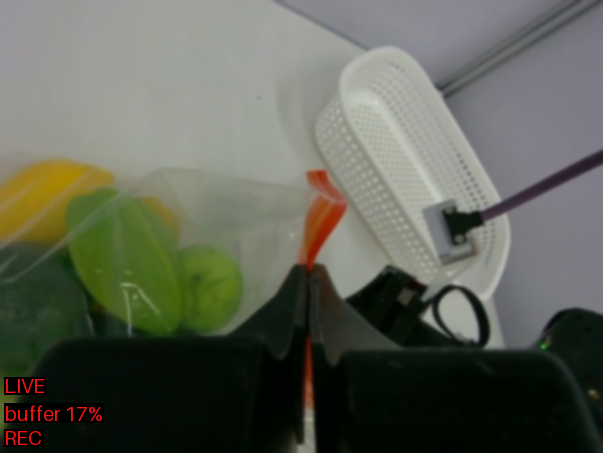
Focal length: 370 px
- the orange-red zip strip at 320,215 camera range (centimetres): 15.2
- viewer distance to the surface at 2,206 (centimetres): 24.3
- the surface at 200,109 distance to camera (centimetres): 39.6
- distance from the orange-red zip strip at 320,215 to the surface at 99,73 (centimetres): 30.7
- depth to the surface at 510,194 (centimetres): 70.0
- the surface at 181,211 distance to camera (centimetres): 35.5
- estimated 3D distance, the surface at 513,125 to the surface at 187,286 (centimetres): 69.5
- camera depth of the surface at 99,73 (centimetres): 34.0
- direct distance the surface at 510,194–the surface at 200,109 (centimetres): 59.3
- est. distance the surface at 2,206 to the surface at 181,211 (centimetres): 13.9
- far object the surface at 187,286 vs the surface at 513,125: surface at 513,125
